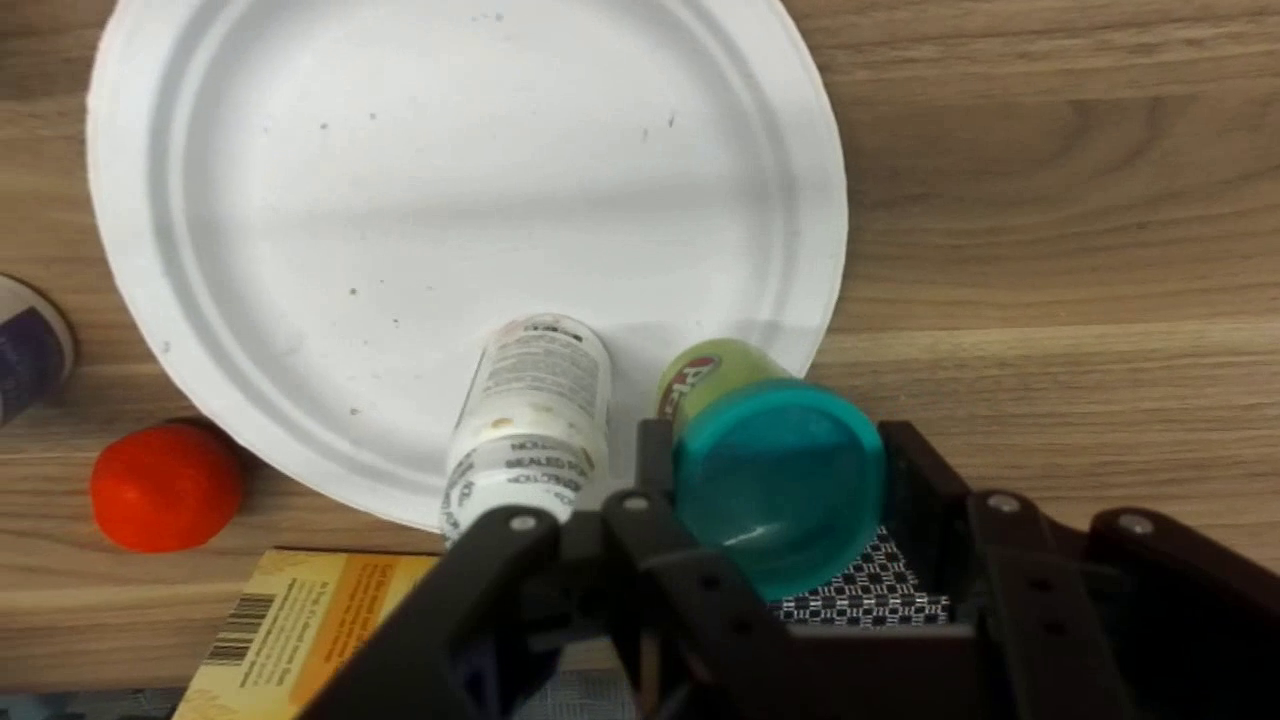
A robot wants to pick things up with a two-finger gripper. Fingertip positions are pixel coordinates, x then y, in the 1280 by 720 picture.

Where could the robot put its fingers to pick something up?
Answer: [[138, 396], [232, 530]]

